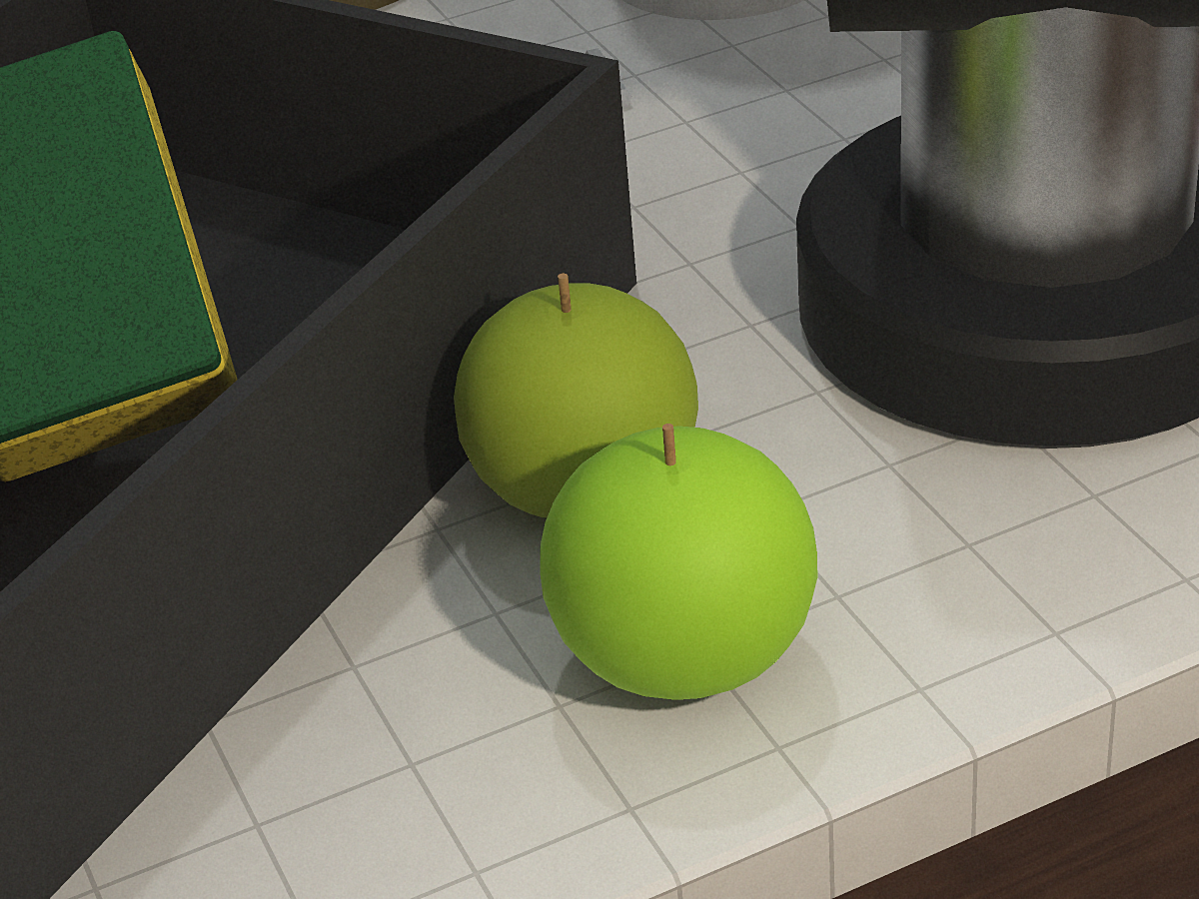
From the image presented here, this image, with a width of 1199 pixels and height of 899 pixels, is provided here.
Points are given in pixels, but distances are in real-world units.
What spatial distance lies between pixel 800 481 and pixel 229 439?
6.31 inches

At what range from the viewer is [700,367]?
25.57 inches

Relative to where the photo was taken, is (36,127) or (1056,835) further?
(1056,835)

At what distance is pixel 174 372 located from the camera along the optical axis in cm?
54.6

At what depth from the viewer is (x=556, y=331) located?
0.569m

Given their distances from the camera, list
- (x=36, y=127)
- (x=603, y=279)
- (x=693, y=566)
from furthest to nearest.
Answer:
(x=603, y=279) → (x=36, y=127) → (x=693, y=566)

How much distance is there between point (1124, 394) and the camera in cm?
59.3

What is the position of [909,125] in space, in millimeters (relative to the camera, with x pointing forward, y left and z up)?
(610, -83, 86)

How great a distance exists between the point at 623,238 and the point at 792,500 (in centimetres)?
16.8

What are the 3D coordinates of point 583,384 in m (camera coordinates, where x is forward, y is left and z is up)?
(0.561, 0.004, 0.016)

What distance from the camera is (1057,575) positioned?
0.568 m

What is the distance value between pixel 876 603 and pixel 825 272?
10.4cm

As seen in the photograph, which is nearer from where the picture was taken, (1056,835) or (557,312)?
(557,312)

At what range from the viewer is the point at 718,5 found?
0.811 meters

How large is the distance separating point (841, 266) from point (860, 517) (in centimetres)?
7.4

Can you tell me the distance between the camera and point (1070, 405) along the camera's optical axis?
1.949 feet

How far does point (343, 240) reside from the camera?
71.2 centimetres

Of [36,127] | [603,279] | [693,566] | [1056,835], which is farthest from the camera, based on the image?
[1056,835]

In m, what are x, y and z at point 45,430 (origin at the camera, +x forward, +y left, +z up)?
(0.551, 0.133, 0.005)

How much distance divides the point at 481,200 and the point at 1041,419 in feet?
0.515

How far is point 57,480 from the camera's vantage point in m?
0.626

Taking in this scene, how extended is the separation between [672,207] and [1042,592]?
0.685 feet
